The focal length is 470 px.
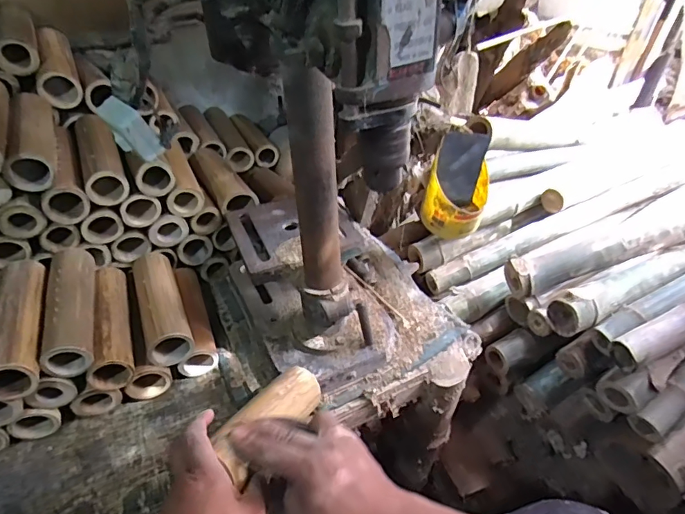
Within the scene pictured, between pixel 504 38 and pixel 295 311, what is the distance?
1.05m

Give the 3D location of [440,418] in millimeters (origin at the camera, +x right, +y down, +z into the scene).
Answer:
(145, 239, 695)

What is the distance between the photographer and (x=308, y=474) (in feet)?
1.28

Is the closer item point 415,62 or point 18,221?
point 415,62

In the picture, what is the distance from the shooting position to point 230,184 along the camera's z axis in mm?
732

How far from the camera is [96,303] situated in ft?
1.98

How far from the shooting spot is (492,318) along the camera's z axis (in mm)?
850

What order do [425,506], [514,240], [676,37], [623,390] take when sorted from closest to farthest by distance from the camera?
[425,506] → [623,390] → [514,240] → [676,37]

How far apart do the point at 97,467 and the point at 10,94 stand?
1.677ft

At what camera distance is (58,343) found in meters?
0.52

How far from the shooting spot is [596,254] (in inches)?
30.00

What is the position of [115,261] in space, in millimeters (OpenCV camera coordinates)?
(-330, 7, 685)

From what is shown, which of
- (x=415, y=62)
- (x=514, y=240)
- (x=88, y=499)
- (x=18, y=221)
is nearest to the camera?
(x=415, y=62)

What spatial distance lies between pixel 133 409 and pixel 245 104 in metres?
0.65

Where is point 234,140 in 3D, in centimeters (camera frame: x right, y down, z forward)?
(-20.9, -22.4, 90.5)

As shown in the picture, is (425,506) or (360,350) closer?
(425,506)

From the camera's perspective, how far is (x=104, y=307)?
60.4 cm

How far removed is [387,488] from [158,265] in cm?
44.6

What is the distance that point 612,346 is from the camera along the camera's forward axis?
0.67m

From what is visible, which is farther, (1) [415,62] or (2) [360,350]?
(2) [360,350]

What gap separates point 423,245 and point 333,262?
1.144 feet

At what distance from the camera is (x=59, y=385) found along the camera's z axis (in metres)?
0.54

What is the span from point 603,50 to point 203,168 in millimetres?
1700
